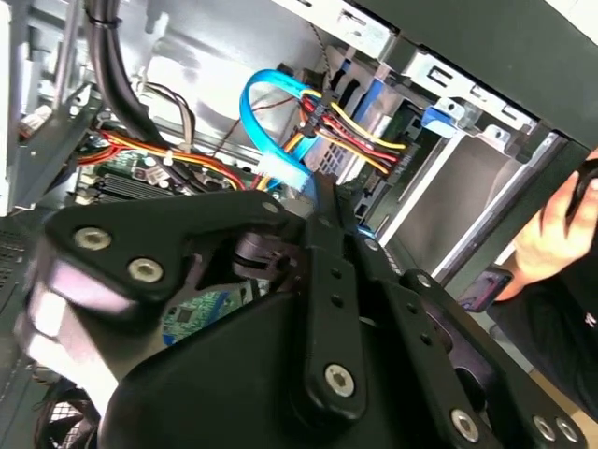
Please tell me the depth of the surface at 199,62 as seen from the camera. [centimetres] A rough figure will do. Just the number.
29
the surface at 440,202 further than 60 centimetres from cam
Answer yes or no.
no
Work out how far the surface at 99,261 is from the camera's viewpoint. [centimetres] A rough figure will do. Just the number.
7
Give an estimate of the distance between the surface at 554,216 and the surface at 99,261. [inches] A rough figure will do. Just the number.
18
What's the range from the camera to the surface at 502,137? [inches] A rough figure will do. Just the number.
8
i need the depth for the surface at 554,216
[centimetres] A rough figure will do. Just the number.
41
